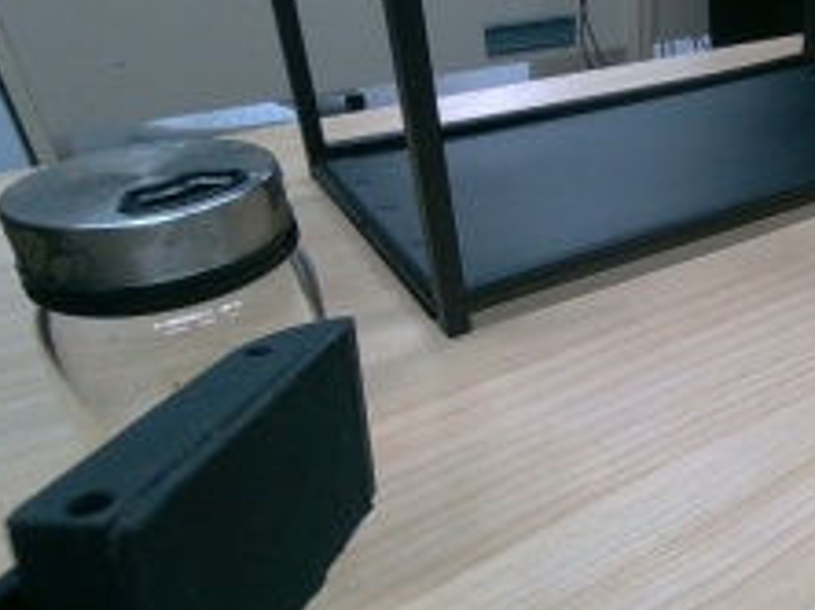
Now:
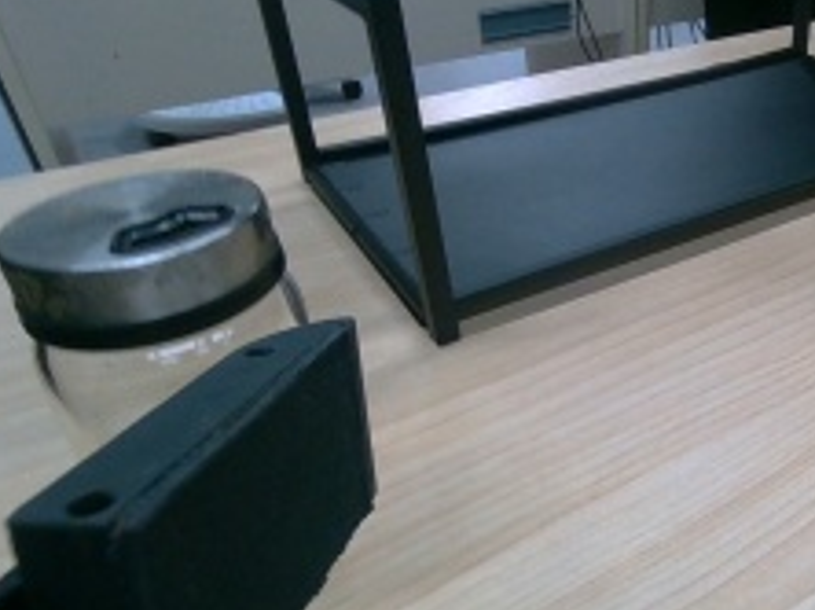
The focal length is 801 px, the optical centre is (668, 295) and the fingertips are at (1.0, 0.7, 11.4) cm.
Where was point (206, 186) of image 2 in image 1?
[219, 152]
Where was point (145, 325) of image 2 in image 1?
[152, 289]
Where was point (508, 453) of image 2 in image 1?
[522, 444]
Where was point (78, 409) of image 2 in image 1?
[82, 389]
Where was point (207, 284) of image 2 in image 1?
[218, 249]
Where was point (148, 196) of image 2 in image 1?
[159, 162]
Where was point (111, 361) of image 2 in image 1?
[116, 334]
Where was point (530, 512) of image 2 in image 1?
[546, 503]
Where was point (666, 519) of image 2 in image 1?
[688, 511]
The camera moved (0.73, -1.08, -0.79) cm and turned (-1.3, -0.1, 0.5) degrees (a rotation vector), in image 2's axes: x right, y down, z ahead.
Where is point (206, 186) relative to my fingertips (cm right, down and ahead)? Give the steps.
Same point in image 1: (219, 152)
Lens distortion: small
Corrected for the turn = (219, 152) rotated by (1.3, 0.1, -0.5) degrees = (218, 137)
Shift in y = 137 - 186 = -49 px
Pixels from centre = 137 - 295 = -158 px
Depth = (focal length · move down - pixels from centre · move ahead) / shift = (801 · (-1.08) - (-158) · (-0.79)) / (-49) = (-865.08 - 124.82) / (-49) = -989.9 / (-49) = 20.2 cm
Right of the camera ≈ -11.8 cm
Down from the camera ≈ -2.8 cm
Offset = (right, down, depth) - fingertips = (-11.8, -2.8, 20.2) - (1.0, 0.7, 11.4) = (-12.8, -3.5, 8.8) cm
Between the fingers? no
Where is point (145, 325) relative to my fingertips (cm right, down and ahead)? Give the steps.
Same point in image 1: (152, 289)
Lens distortion: small
Corrected for the turn = (152, 289) rotated by (1.3, 0.1, -0.5) degrees = (154, 275)
Shift in y = 275 - 325 = -50 px
Pixels from centre = 275 - 295 = -20 px
Depth = (focal length · move down - pixels from centre · move ahead) / shift = (801 · (-1.08) - (-20) · (-0.79)) / (-50) = (-865.08 - 15.8) / (-50) = -880.88 / (-50) = 17.6 cm
Right of the camera = (x - centre x) · depth / focal length = (145 - 668) · 17.6 / 801 = -11.5 cm
Down from the camera = (y - centre y) · depth / focal length = (325 - 295) · 17.6 / 801 = 0.7 cm
Offset = (right, down, depth) - fingertips = (-11.5, 0.7, 17.6) - (1.0, 0.7, 11.4) = (-12.5, 0.0, 6.2) cm
Between the fingers? no
